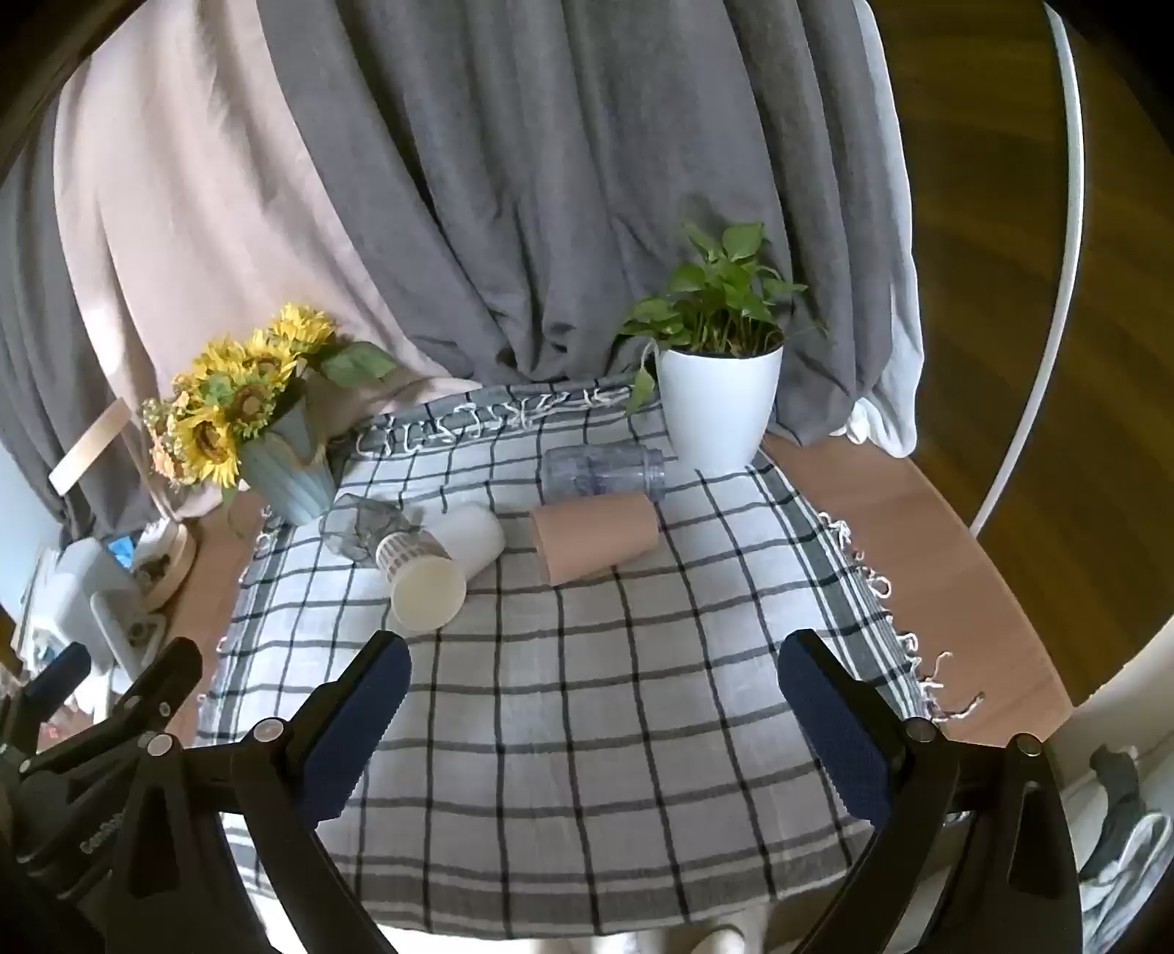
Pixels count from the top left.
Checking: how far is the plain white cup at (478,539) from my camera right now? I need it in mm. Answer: Close to 408 mm.
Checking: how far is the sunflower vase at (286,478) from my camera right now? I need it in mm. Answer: Close to 473 mm.
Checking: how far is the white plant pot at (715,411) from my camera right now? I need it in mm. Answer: Close to 443 mm.
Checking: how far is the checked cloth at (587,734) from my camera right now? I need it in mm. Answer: Close to 309 mm.
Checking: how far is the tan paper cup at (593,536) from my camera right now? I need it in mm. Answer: Close to 387 mm.
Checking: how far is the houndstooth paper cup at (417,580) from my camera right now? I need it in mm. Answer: Close to 364 mm.
